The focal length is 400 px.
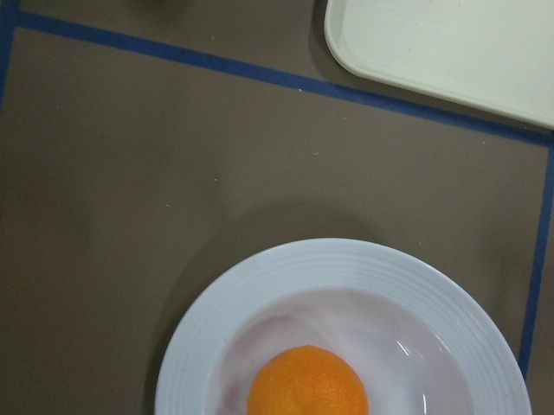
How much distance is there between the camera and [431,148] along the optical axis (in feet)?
0.988

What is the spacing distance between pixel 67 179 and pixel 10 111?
0.180 feet

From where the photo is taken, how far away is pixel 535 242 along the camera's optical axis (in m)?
0.316

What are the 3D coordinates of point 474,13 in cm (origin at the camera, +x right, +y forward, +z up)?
(15.0, 30.4, 14.9)

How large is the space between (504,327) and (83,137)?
0.336 metres

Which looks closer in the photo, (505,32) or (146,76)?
(146,76)

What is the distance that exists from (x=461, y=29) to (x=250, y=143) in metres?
0.183

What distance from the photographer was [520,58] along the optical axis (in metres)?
0.311

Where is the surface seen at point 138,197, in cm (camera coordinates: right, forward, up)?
(-9.2, 26.7, 0.8)

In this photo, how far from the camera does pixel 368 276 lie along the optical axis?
25.8 cm

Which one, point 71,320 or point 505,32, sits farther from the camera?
point 505,32

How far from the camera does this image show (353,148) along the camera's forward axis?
0.291 m

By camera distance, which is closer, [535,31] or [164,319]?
[164,319]

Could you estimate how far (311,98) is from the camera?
286 millimetres

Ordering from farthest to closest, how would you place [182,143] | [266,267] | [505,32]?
[505,32], [182,143], [266,267]

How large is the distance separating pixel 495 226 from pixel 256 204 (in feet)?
0.611

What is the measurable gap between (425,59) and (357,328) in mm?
202

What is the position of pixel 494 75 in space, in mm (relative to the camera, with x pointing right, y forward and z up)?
(167, 307, 102)

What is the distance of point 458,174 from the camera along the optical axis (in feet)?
1.000

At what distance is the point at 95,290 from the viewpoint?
26.2 cm

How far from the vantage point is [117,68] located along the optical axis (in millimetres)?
265

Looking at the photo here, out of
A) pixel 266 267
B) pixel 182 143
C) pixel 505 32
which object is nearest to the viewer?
pixel 266 267

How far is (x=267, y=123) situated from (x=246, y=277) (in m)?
0.108
